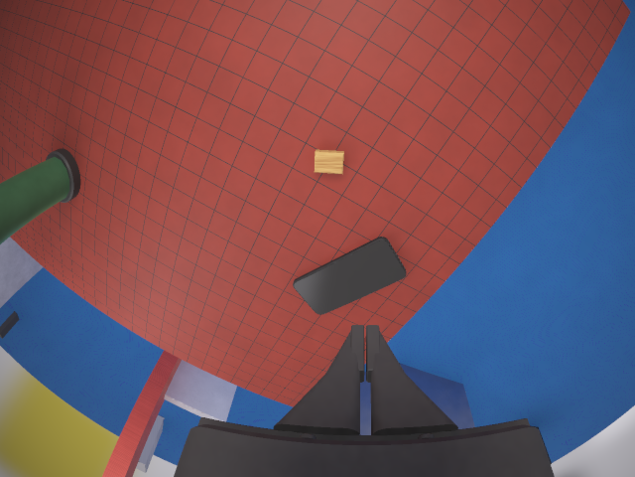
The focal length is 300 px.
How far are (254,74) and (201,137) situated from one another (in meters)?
0.101

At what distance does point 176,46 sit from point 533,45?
42.4 centimetres

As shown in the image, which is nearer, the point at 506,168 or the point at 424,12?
the point at 424,12

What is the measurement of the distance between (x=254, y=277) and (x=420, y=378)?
1290 millimetres

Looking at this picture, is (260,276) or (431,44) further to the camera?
(260,276)

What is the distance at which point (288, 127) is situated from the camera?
0.329 meters

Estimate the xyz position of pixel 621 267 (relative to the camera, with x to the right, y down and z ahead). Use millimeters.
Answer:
(1577, 158, 1003)

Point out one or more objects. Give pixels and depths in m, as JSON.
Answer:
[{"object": "block", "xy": [328, 161], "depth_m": 0.330}, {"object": "phone", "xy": [350, 276], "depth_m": 0.405}]

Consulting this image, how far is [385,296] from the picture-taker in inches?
16.77

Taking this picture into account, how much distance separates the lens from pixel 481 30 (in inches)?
9.62

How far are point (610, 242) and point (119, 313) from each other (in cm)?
184.8

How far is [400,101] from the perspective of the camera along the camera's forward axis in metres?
0.300

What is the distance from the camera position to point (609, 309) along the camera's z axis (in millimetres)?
1135

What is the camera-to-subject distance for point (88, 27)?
0.274 m

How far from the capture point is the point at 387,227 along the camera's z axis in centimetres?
37.3

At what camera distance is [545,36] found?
8.97 inches

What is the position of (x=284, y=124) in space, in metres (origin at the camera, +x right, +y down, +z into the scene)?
(-0.040, -0.128, 0.328)

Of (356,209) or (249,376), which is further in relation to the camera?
(249,376)
